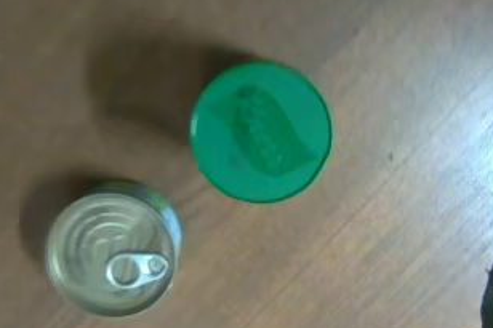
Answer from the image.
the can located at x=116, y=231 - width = 7.7 centimeters
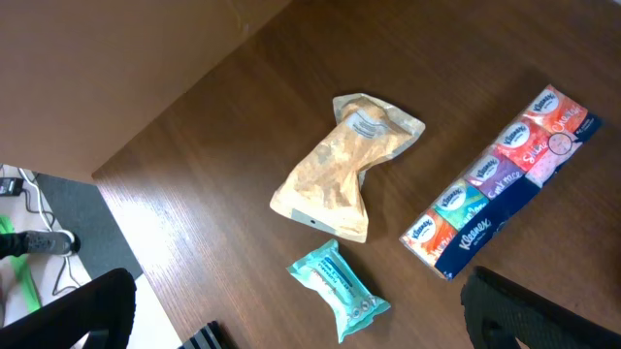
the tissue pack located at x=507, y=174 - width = 7.6 centimeters
